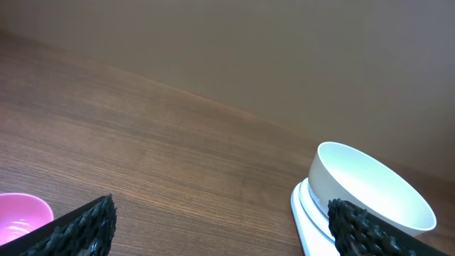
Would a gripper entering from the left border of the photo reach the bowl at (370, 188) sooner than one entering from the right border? no
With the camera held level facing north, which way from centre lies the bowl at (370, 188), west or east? east
